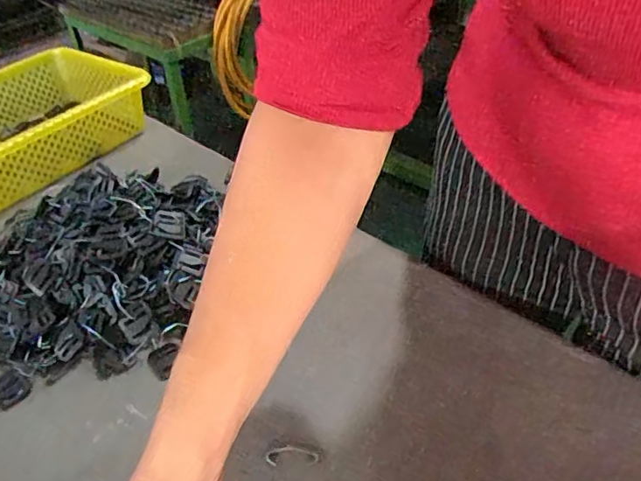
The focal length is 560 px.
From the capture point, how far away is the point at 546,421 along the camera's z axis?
0.43 m

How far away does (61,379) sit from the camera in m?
0.46

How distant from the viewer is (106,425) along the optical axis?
436 mm

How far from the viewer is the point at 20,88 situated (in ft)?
2.76

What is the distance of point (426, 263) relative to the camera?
0.57 metres

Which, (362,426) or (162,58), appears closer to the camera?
(362,426)

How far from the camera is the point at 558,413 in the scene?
436mm

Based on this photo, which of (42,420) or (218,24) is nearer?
(42,420)

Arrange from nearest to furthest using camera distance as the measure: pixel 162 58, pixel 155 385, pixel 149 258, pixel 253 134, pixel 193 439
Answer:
pixel 193 439
pixel 253 134
pixel 155 385
pixel 149 258
pixel 162 58

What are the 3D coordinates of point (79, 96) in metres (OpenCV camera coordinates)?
(-0.416, -0.247, 0.917)

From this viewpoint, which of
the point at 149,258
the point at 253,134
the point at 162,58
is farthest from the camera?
the point at 162,58

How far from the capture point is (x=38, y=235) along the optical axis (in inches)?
21.04

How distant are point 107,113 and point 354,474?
57.4cm

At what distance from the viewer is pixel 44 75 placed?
864 mm

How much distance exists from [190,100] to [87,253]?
107.2 centimetres

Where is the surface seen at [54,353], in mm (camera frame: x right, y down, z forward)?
(-241, 102, 474)

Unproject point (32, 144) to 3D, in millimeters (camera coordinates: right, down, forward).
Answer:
(-357, -119, 653)

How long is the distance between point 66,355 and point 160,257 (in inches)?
4.85

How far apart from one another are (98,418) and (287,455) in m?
0.16

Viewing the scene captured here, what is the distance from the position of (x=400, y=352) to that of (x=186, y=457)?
10.36 inches

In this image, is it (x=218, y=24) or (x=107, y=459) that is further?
(x=218, y=24)

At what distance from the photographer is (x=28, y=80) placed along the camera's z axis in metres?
0.85

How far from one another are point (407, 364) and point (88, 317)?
0.29 m
